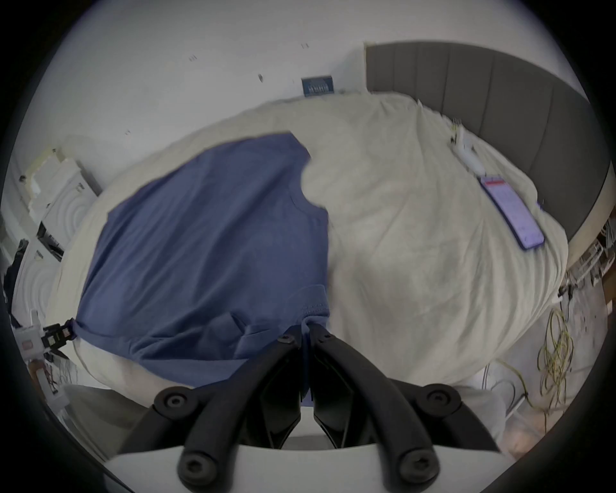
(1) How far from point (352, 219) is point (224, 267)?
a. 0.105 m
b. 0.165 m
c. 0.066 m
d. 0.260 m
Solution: b
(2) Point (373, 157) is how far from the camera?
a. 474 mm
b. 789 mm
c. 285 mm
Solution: c
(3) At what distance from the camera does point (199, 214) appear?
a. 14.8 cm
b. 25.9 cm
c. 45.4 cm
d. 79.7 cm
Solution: b
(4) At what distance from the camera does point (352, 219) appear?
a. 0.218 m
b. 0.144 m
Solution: a
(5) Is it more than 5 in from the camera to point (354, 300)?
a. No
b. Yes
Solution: b
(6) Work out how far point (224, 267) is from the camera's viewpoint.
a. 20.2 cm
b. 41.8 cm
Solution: a
